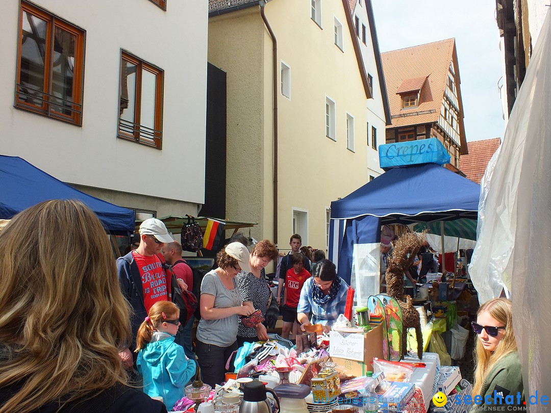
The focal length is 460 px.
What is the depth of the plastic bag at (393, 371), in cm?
334.0
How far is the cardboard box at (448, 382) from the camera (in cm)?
364.4
